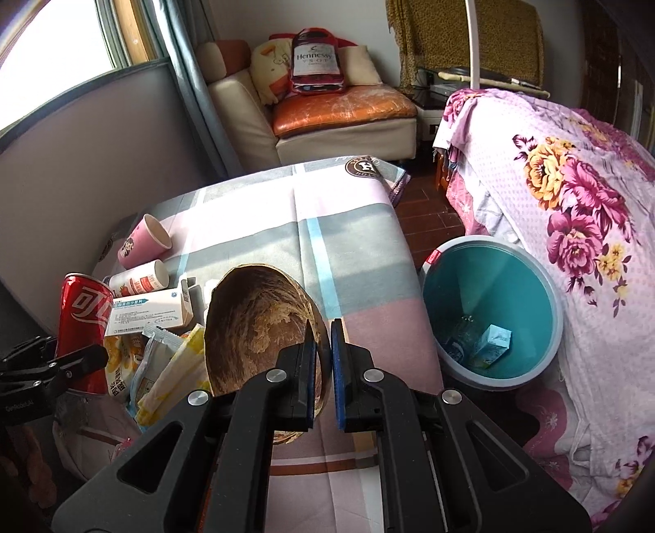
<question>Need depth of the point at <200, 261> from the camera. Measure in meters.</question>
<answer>0.341 meters</answer>
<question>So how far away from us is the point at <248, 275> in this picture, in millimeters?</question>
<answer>150 millimeters</answer>
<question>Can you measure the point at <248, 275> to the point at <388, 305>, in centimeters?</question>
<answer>15.1 centimeters</answer>
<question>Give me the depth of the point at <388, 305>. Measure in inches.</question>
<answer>9.7 inches</answer>
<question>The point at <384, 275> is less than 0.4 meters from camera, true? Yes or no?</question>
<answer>yes</answer>
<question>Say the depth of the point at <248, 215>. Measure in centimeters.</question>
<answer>38.5 centimeters</answer>
